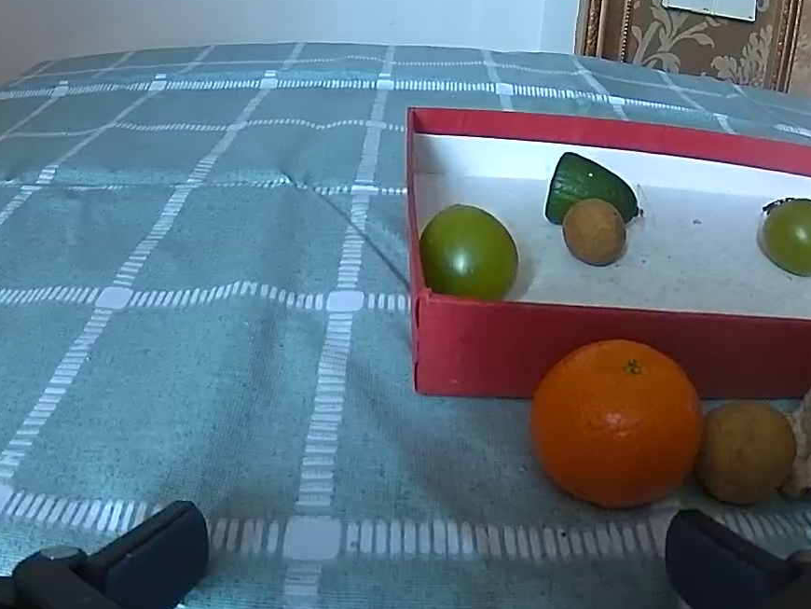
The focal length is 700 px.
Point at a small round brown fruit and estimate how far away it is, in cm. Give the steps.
Location: (594, 228)
Endpoints: (594, 199), (594, 265)
Apparent span = 265 − 199 = 66 px
Actual span ≈ 2.6 cm
Depth = focal length × actual span ÷ apparent span = 700 × 2.6 ÷ 66 = 27.6 cm
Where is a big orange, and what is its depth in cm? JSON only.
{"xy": [614, 417], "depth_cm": 15.8}
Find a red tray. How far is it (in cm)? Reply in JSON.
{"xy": [749, 329], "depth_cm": 19.3}
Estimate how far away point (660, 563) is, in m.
0.157
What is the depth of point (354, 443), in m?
0.186
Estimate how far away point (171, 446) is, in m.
0.178
